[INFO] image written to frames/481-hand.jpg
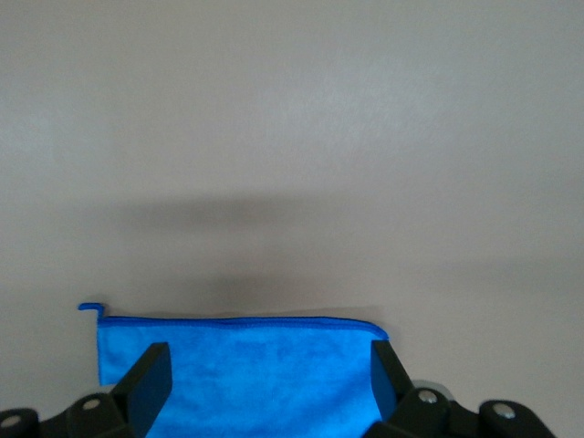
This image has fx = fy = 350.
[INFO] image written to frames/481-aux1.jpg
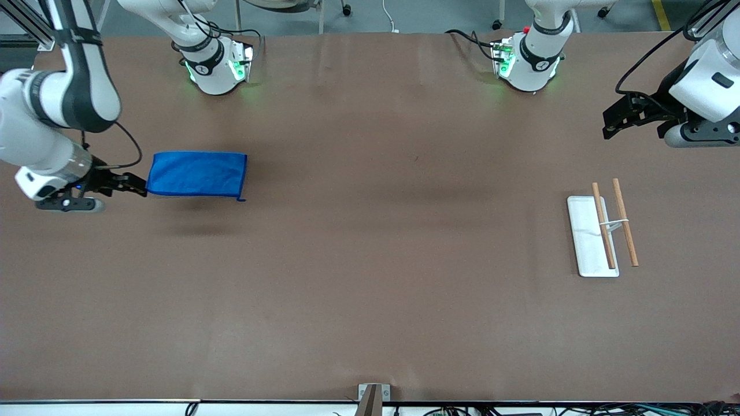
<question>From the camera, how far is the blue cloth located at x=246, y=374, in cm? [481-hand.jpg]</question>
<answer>About 36.0 centimeters.</answer>
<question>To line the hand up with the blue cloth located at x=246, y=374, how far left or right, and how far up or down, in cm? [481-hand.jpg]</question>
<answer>Shift it 3.6 centimeters to the left and 12.0 centimeters down.</answer>
